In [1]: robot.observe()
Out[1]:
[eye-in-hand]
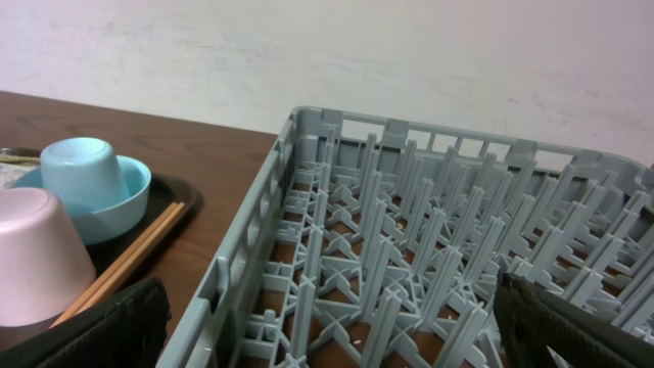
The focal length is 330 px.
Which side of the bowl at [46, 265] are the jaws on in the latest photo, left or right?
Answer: right
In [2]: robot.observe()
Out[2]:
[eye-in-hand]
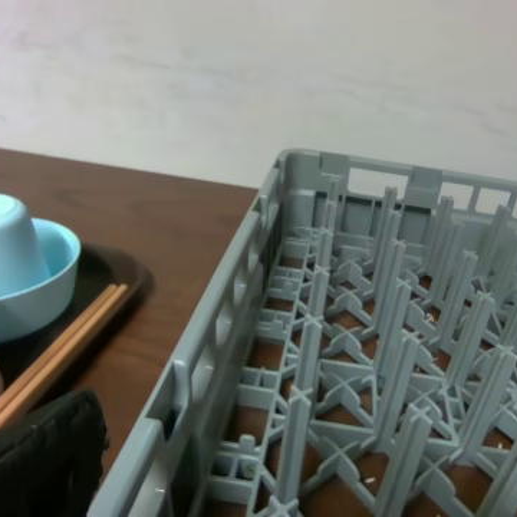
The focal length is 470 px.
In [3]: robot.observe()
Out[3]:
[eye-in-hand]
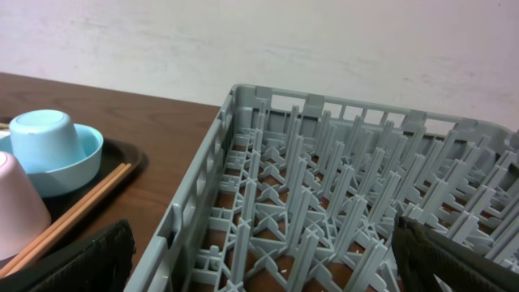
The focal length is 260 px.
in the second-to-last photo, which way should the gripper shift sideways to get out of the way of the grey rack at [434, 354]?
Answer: left
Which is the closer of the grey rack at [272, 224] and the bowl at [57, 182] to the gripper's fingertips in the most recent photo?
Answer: the grey rack
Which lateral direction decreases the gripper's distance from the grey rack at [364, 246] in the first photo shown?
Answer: right
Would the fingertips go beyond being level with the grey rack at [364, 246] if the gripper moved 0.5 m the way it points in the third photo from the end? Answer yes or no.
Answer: yes
